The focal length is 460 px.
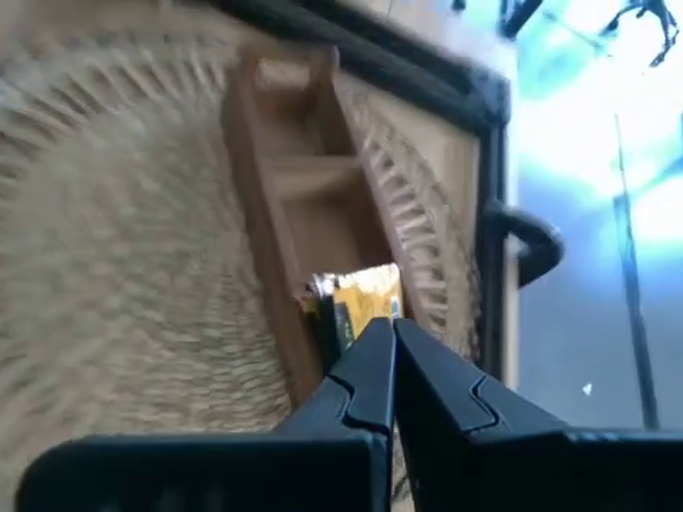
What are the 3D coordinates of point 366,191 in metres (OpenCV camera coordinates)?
(0.017, -0.043, 0.306)

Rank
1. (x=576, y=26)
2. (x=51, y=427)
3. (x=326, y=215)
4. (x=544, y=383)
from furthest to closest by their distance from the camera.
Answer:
(x=576, y=26)
(x=544, y=383)
(x=326, y=215)
(x=51, y=427)

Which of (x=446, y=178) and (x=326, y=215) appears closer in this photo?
(x=326, y=215)

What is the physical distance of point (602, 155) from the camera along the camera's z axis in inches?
85.47

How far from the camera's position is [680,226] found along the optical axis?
7.033 ft

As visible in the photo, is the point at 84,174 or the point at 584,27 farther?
the point at 584,27

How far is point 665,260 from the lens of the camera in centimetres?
197.3

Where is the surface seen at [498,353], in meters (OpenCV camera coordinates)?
(0.113, 0.070, 0.327)

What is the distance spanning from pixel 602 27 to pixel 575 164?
4.480 feet

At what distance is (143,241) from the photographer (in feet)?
0.917

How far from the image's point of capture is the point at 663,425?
1535 millimetres

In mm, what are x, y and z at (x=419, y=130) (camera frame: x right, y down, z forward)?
(72, -116, 422)

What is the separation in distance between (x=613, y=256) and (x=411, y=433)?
2.089m

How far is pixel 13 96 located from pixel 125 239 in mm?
118

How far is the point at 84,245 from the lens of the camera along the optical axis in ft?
0.873

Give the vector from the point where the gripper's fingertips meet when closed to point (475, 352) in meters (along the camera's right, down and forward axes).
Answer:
(0.083, 0.050, 0.219)

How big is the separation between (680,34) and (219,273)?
3801 mm

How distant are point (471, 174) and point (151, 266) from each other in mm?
290

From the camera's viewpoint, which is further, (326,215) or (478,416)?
(326,215)

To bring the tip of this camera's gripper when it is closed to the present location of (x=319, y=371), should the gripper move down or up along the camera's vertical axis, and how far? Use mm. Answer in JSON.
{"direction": "down", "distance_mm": 42}

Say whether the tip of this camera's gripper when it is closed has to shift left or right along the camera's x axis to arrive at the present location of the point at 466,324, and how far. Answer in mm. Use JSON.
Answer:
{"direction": "right", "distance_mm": 78}

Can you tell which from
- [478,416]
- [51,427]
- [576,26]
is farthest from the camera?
[576,26]

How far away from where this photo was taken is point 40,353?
0.772 feet

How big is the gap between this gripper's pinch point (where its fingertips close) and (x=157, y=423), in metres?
0.185

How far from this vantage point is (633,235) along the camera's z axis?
1.969m

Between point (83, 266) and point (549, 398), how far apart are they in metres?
1.475

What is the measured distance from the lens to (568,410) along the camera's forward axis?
1.423 metres
